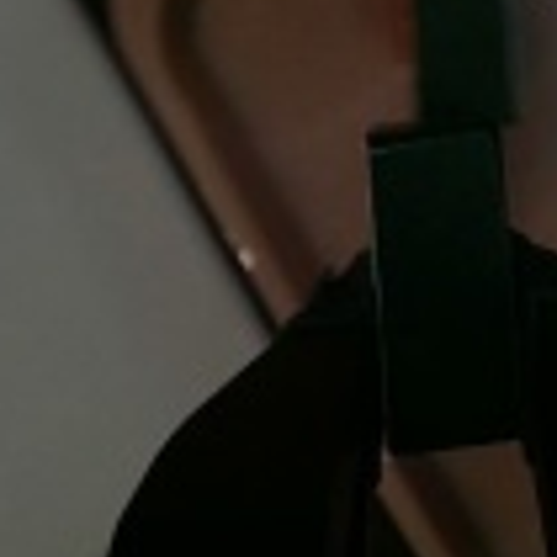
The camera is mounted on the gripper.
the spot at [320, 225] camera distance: 21.5 centimetres
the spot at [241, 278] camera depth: 21.6 centimetres
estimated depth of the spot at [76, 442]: 22.7 centimetres
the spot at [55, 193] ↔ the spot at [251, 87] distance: 5.3 centimetres
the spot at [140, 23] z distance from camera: 20.7 centimetres
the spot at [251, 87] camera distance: 21.2 centimetres
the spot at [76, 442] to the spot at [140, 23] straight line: 8.3 centimetres
